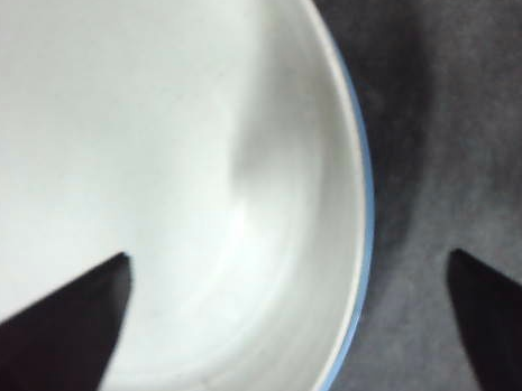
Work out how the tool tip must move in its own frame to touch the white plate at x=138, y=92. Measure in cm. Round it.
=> Left by 5 cm; up by 3 cm; forward by 7 cm
